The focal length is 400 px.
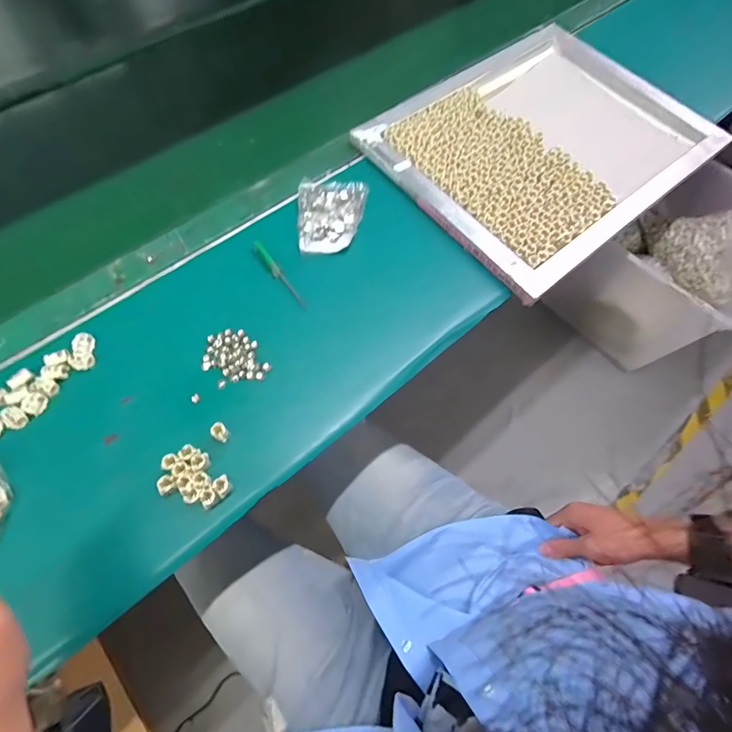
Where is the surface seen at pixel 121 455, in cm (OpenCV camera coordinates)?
(-26.9, 9.9, 43.9)

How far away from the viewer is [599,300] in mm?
1118

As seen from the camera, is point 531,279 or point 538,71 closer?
point 531,279

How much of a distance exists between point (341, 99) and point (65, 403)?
0.704m

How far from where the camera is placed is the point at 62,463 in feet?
1.369

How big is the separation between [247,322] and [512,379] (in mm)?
1030

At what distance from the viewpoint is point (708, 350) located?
108.6 cm

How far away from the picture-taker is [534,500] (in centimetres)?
124.9

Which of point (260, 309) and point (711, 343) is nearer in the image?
point (260, 309)

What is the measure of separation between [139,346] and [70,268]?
0.173 metres

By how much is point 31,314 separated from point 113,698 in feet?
2.515

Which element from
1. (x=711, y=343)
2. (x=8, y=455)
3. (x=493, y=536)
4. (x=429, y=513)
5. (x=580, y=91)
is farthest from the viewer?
(x=711, y=343)

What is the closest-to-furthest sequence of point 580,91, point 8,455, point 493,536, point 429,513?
1. point 8,455
2. point 493,536
3. point 429,513
4. point 580,91

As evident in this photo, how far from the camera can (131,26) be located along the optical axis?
166.0 cm

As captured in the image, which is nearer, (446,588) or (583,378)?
(446,588)

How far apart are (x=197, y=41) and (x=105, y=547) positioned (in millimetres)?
805

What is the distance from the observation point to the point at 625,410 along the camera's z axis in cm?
116.7

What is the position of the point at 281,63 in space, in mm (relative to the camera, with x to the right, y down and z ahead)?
(-157, -565, 745)

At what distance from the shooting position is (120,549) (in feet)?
1.405

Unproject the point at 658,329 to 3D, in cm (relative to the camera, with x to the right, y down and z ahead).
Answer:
(74.8, -9.2, 102.1)

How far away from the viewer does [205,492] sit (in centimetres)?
39.1

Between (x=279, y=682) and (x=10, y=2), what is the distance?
7.005 feet

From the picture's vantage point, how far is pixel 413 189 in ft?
1.815
